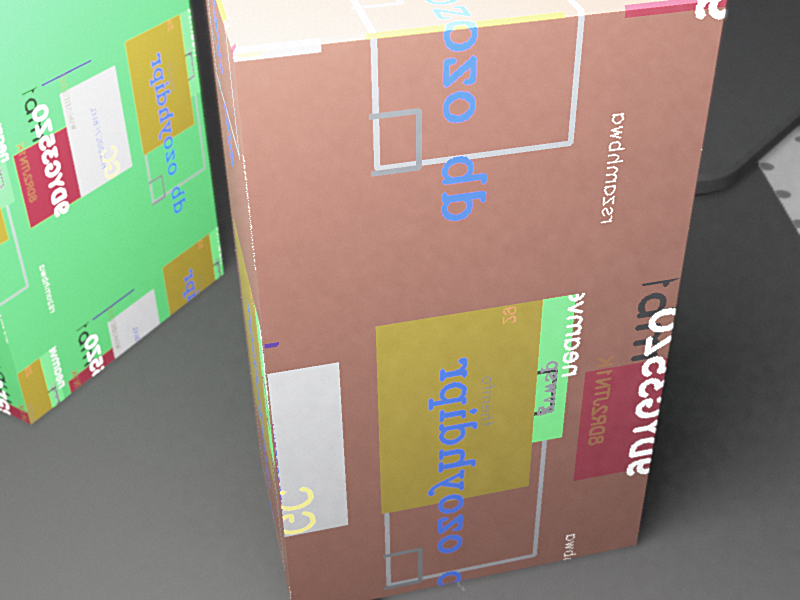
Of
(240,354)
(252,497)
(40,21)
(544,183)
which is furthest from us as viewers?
(240,354)

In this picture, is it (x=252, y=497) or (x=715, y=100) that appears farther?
(x=715, y=100)

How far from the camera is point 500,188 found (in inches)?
9.06

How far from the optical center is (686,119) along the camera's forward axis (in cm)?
23.2

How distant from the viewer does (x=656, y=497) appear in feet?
1.067

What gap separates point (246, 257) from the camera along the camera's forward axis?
0.829 ft

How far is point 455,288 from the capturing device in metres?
0.242

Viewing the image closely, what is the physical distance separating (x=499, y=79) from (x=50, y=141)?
0.162 metres

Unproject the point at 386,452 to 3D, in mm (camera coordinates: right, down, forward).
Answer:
(-3, 36, 266)

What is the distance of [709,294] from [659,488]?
10.3 centimetres

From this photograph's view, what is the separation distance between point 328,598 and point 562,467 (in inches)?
2.75

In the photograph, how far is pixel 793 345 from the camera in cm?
38.1

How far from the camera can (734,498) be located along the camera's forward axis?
1.064 feet

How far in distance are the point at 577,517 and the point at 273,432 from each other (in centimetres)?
9.1

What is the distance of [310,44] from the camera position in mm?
202

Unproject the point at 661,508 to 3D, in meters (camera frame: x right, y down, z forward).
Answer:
(0.075, 0.060, 0.322)

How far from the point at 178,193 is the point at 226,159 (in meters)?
0.115

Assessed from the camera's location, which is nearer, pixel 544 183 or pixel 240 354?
pixel 544 183

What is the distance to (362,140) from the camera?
216 mm

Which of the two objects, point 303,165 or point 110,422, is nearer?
point 303,165

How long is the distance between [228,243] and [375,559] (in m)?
0.185

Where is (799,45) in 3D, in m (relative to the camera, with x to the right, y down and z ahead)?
(0.199, -0.127, 0.558)

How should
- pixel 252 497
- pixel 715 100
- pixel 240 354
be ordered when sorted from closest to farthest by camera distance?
pixel 252 497 → pixel 240 354 → pixel 715 100
